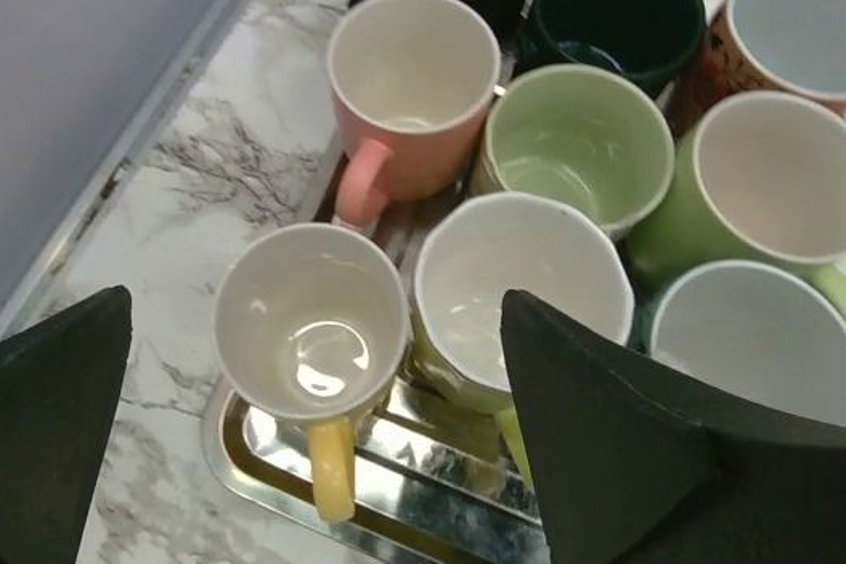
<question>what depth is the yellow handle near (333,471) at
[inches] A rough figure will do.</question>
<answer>Its depth is about 9 inches.</answer>
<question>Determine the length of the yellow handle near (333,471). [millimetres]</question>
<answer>Looks like 38 millimetres.</answer>
